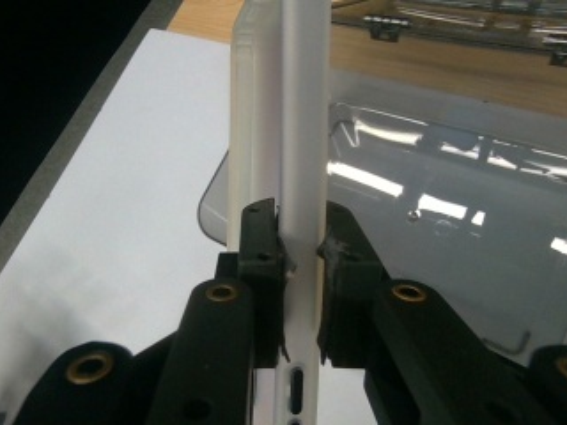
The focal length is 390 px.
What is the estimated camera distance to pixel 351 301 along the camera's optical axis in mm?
78

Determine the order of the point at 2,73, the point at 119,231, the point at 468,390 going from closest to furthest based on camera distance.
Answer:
1. the point at 468,390
2. the point at 119,231
3. the point at 2,73

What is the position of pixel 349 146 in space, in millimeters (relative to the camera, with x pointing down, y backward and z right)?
(-58, -342, 57)

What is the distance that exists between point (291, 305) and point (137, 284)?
1.049 feet

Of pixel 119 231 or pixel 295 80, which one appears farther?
pixel 119 231

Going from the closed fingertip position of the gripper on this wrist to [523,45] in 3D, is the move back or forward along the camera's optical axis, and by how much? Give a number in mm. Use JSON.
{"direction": "forward", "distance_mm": 108}

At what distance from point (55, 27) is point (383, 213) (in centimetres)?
148.4

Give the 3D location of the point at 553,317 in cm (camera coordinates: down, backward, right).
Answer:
(6.8, -25.9, 17.2)

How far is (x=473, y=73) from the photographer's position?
343 millimetres

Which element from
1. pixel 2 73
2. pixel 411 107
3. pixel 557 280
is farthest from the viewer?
pixel 2 73

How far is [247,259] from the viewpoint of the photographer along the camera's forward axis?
0.080 metres

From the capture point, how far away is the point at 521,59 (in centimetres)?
33.3

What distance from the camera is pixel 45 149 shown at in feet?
4.652

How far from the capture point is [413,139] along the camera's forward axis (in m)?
0.325

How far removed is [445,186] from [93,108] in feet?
5.138

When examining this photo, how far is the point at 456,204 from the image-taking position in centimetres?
29.9

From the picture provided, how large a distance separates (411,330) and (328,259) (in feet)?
0.077

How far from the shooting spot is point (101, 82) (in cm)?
152.1

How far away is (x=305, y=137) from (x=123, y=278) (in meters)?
0.347

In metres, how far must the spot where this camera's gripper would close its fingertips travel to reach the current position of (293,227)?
0.026

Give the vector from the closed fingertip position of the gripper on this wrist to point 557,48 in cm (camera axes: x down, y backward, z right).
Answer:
(-9.3, -10.0, 14.3)

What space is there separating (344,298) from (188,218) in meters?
0.313

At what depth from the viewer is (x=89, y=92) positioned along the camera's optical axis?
4.906 ft

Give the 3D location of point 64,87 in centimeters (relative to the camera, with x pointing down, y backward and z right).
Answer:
(-47.7, -140.1, -83.4)

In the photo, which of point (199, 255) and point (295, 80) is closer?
point (295, 80)

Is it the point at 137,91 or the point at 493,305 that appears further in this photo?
the point at 137,91

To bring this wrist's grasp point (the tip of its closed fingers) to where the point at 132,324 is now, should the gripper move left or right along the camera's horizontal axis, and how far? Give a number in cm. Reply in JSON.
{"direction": "left", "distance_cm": 14.4}
